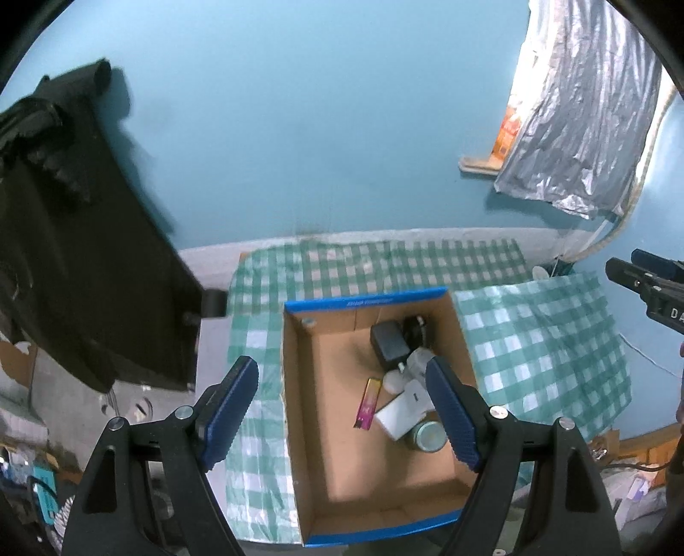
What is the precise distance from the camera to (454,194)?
2.581ft

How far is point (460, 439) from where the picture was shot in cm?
7.2

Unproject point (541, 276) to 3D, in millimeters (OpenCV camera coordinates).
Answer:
(990, -55, 1012)

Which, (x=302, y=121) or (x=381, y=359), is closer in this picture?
(x=381, y=359)

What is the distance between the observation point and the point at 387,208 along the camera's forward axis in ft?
2.73

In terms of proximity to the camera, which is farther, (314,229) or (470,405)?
(314,229)

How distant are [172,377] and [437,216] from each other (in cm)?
112.1

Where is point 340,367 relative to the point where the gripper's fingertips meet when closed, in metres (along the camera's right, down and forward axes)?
(0.001, 0.089, 0.267)

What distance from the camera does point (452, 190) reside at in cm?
77.2

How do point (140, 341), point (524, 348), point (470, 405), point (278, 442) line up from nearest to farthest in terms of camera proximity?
point (470, 405) → point (278, 442) → point (524, 348) → point (140, 341)

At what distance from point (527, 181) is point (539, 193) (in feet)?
0.25

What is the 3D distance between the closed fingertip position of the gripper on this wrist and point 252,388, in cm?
4.8

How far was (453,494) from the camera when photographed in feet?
0.89

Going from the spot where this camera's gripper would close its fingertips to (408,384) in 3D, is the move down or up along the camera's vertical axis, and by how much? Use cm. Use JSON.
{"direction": "down", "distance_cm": 10.2}

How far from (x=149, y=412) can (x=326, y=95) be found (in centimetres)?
144.4

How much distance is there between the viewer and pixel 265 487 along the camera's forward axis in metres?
0.29

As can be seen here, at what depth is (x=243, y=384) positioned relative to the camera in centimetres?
9.5

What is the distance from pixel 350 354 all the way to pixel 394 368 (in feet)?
0.25

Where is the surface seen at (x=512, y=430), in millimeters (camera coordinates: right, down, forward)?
(54, 45, 60)

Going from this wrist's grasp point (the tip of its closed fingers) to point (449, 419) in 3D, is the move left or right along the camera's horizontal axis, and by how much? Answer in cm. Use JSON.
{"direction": "right", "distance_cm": 4.1}

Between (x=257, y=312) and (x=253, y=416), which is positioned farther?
(x=257, y=312)

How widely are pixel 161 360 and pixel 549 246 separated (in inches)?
71.87

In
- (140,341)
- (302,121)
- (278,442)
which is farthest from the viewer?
(140,341)

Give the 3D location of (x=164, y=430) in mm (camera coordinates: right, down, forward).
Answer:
(-56, 45, 61)

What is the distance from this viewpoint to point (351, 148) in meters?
0.63

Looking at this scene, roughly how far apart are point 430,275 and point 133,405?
1518mm

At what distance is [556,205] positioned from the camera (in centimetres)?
68.9
